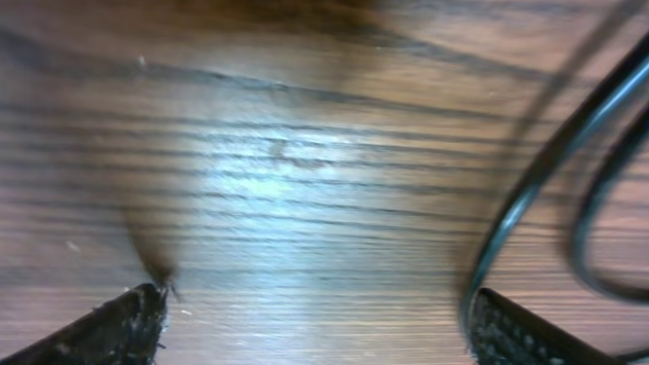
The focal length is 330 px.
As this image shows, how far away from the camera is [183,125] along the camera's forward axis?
69 mm

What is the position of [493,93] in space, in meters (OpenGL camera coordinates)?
(0.035, 0.019, -0.070)

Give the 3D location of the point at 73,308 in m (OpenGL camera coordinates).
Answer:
(-0.082, -0.041, -0.107)

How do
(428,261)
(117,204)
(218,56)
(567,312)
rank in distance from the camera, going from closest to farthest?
(218,56) < (117,204) < (428,261) < (567,312)

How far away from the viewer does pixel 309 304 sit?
11.6 cm

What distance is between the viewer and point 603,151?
8.2cm

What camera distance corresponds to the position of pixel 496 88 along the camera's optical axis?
0.07 m

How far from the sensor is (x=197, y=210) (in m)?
0.08

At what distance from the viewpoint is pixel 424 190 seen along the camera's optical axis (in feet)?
0.28

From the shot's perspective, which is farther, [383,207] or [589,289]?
[589,289]

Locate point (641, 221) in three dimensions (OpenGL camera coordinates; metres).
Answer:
(0.096, -0.012, -0.101)

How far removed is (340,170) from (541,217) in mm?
63

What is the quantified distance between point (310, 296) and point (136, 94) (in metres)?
0.08

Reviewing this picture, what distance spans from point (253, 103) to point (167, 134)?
0.065ft

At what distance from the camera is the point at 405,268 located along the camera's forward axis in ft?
0.35

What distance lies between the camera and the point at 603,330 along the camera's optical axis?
0.491ft

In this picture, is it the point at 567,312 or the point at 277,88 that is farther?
the point at 567,312

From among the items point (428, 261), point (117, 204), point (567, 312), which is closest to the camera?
point (117, 204)

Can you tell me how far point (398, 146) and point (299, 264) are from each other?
48mm

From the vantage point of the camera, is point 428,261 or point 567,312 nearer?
point 428,261

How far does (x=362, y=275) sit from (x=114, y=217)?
0.238 feet

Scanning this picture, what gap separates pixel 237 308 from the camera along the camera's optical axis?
0.376 feet

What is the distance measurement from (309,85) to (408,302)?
0.09 meters
